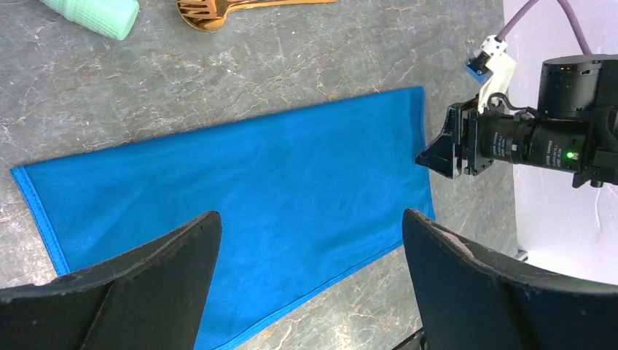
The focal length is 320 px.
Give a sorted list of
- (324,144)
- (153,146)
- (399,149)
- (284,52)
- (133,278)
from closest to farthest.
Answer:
(133,278) → (153,146) → (284,52) → (324,144) → (399,149)

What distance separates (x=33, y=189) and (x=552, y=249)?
896 mm

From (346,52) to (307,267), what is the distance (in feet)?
0.943

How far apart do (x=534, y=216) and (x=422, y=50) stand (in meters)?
0.483

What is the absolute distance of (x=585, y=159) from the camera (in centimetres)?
31.1

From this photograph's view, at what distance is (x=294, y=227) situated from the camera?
1.265 ft

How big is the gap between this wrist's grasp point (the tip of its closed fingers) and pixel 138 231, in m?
0.220

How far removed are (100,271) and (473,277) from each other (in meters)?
0.095

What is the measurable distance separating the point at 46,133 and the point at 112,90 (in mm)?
62

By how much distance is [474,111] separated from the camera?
0.379 m

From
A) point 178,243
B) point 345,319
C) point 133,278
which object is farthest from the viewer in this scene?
point 345,319

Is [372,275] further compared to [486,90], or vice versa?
[372,275]

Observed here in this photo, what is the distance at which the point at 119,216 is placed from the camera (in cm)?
28.4

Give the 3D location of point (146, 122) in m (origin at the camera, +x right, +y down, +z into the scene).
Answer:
(-0.157, -0.051, 0.294)

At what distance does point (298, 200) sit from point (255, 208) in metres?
0.056

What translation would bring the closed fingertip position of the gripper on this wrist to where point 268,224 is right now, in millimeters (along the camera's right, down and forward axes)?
(-51, 37, 217)

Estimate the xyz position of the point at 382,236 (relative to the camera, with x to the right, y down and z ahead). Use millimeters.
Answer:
(103, 91, 471)

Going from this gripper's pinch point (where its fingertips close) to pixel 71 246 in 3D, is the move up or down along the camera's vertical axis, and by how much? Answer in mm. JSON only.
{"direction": "down", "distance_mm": 42}

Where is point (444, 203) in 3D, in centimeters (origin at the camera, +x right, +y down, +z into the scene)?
(23.3, 5.0, 56.1)

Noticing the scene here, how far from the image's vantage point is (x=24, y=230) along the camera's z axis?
9.83 inches

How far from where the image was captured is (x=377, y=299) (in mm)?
477

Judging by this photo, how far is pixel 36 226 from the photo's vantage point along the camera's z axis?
254mm

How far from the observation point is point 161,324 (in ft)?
0.294

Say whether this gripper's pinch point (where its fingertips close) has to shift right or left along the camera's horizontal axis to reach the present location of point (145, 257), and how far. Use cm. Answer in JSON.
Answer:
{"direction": "left", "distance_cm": 4.6}

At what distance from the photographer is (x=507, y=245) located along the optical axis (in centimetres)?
70.0

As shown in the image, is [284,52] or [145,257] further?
[284,52]

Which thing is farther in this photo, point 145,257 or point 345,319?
point 345,319
